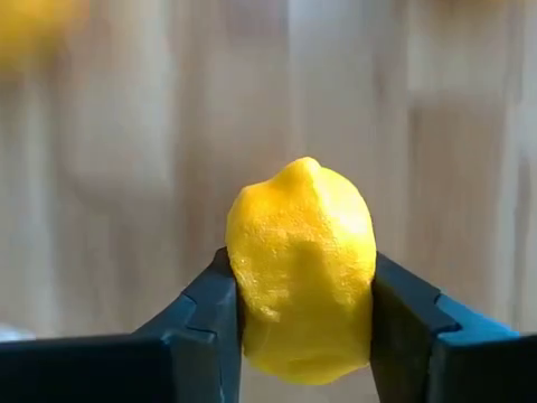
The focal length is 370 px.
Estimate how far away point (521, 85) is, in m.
0.139
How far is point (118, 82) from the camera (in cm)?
13.2
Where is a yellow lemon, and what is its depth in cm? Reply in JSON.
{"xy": [299, 227], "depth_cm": 8.7}
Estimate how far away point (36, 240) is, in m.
0.134
